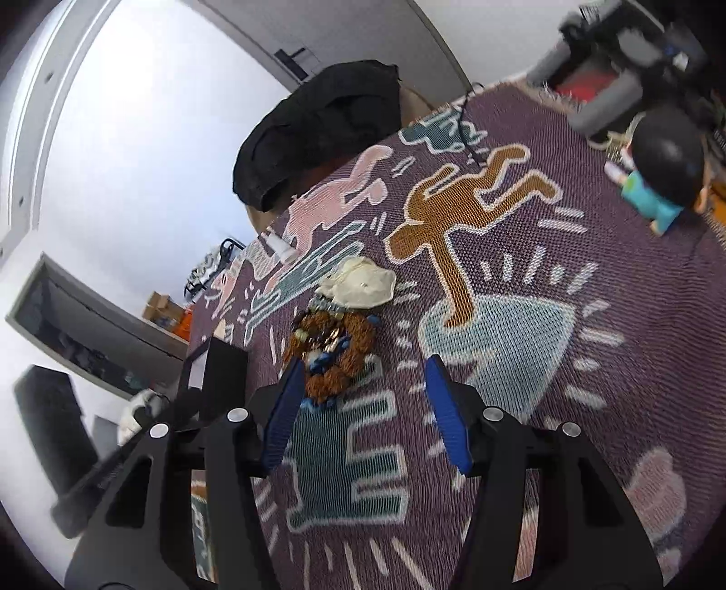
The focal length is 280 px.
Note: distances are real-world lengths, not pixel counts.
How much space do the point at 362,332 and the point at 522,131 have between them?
28.3 cm

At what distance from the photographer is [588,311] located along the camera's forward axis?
0.444ft

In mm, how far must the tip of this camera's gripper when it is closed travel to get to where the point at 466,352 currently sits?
86

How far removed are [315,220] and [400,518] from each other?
1.310 feet

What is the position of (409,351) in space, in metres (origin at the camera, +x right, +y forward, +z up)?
(0.035, 0.210, -0.047)

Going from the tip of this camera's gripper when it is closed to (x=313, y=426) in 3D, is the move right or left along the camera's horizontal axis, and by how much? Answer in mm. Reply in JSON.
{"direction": "left", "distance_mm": 46}

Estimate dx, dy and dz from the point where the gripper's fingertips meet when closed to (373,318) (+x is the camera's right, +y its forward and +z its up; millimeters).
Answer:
(8, 111, 13)

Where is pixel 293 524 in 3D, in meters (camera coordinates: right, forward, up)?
(-0.062, 0.177, -0.209)

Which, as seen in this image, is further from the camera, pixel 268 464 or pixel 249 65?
pixel 249 65

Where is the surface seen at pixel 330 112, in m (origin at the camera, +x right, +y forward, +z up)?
(-0.072, 0.520, 0.391)

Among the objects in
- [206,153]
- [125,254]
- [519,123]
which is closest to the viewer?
[519,123]

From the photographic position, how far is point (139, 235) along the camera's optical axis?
1.674 metres

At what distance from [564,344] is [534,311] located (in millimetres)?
32

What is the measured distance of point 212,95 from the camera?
1130 millimetres

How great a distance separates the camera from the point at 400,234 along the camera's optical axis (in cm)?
27.9

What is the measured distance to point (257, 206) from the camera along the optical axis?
59.5 centimetres

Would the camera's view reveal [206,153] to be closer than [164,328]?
Yes

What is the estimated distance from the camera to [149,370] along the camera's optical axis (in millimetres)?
2579

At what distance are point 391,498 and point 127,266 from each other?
9.062 feet

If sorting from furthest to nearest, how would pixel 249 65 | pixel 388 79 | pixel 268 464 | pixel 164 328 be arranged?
pixel 164 328
pixel 249 65
pixel 388 79
pixel 268 464

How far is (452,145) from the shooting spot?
0.308m

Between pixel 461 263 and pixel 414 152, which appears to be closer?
pixel 461 263

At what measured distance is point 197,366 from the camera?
359mm

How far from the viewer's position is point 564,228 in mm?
171

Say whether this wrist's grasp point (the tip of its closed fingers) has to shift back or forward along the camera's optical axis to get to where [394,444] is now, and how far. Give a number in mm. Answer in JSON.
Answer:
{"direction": "forward", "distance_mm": 47}

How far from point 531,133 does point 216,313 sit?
60.7 centimetres

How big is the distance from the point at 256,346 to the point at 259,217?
39.2cm
